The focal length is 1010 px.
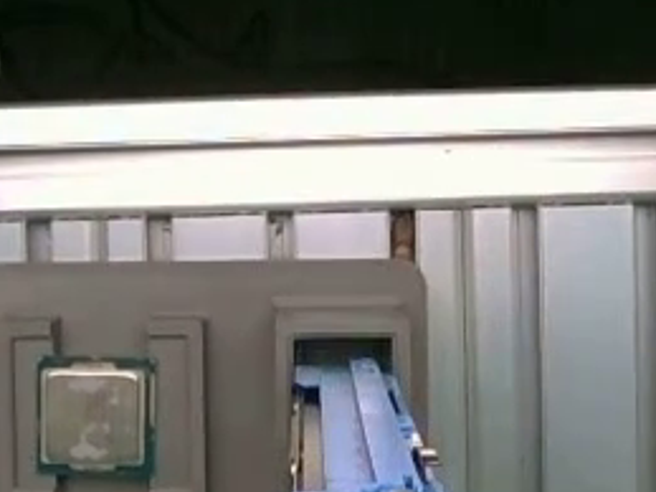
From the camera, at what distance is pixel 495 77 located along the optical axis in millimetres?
1150

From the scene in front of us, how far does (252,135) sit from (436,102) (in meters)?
0.06

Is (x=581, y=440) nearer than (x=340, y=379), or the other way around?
(x=340, y=379)

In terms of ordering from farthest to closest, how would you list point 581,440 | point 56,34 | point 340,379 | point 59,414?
point 56,34 > point 581,440 > point 59,414 > point 340,379

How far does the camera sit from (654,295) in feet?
1.09

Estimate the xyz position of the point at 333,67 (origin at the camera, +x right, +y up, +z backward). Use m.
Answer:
(0.005, 0.206, -1.146)

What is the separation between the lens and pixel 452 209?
0.33 m

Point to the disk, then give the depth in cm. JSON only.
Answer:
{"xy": [360, 432], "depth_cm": 20.2}

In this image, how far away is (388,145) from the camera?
328 mm

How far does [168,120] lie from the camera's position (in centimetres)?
32.5

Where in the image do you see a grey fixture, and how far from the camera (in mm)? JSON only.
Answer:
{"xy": [239, 305], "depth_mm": 322}

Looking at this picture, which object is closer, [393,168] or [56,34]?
[393,168]

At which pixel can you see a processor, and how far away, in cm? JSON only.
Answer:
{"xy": [97, 422], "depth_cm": 31.2}

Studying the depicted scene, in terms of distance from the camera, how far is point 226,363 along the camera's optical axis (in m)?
0.32

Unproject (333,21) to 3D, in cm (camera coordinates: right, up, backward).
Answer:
(0.5, 25.8, -114.3)

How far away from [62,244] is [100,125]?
0.134ft

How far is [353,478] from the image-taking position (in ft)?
0.57

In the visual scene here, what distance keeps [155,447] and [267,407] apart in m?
0.04

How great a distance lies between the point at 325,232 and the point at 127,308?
2.68 inches

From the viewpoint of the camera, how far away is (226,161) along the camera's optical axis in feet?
1.07
